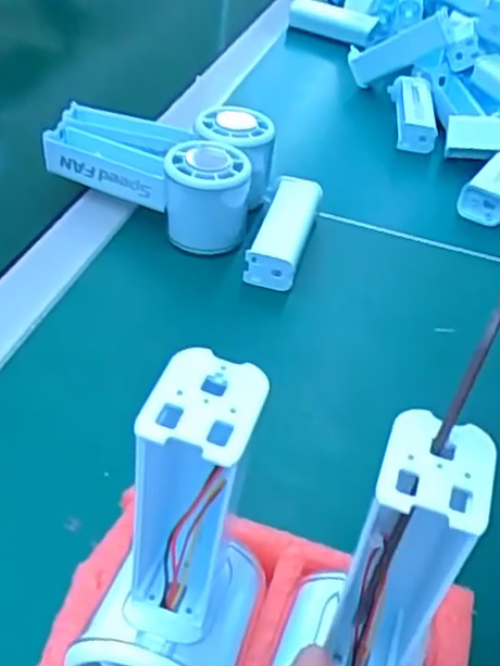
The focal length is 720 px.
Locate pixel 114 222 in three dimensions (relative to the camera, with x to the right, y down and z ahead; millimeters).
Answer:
(-96, -79, 527)

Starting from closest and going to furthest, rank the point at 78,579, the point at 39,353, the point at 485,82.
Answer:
the point at 78,579
the point at 39,353
the point at 485,82

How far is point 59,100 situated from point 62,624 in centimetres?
164.3

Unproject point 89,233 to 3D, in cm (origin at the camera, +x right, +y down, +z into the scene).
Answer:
(-11.2, -6.9, 51.7)

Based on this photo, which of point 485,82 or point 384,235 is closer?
point 384,235

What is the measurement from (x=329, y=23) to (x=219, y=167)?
489mm

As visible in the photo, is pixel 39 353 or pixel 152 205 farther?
pixel 152 205

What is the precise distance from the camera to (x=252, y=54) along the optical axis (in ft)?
3.13

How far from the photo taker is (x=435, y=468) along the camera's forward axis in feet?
0.55

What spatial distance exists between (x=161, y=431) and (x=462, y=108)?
0.65 meters

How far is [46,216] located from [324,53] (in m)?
0.39

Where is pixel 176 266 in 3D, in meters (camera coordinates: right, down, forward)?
(-0.050, -0.045, 0.503)

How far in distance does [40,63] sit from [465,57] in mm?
1163

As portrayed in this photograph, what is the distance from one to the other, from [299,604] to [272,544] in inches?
1.46

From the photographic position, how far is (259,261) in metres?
0.47

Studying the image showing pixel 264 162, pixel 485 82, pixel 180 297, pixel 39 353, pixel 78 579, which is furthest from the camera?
pixel 485 82

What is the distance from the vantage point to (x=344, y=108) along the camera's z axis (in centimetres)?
75.2

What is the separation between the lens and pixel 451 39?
0.72 meters

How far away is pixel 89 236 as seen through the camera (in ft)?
1.69

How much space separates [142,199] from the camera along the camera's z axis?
0.52 m

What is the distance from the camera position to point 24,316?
0.47m

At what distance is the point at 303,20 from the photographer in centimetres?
89.2

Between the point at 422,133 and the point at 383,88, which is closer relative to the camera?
the point at 422,133
